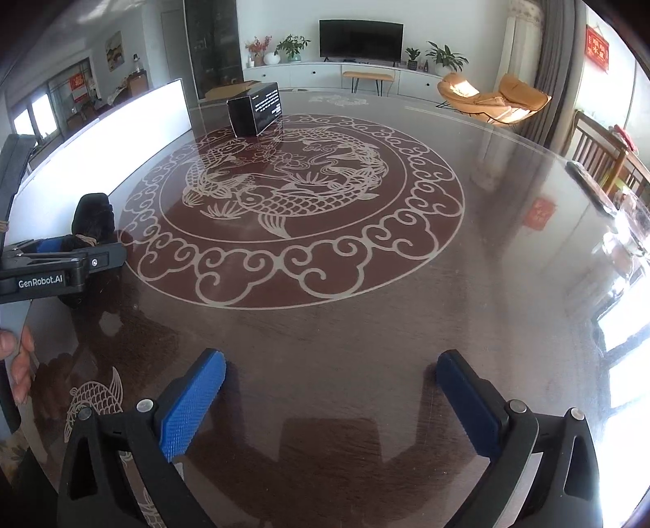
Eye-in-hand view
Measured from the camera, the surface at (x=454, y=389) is 83 millimetres away.
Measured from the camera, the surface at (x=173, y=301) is 134 millimetres away.
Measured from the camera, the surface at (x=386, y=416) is 94 millimetres away.
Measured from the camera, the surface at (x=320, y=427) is 92 millimetres away.
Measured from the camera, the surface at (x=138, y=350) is 112 millimetres away.
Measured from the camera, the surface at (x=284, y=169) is 224 millimetres away.
